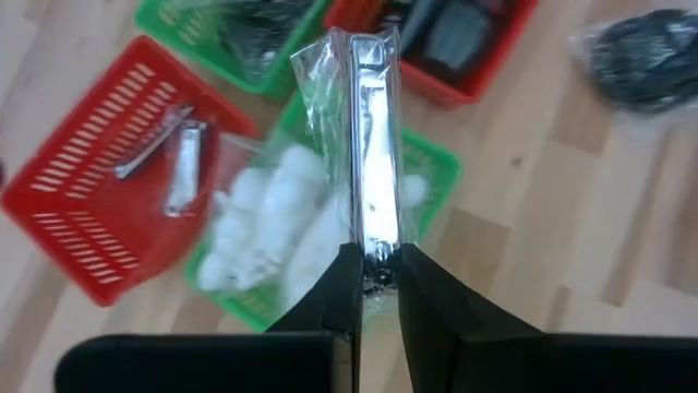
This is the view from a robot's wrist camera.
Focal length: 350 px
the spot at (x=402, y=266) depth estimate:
9 cm
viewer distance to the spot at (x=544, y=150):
27 cm
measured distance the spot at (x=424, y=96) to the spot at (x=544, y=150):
10 cm
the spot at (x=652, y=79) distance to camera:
25 cm
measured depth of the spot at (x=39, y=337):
28 cm
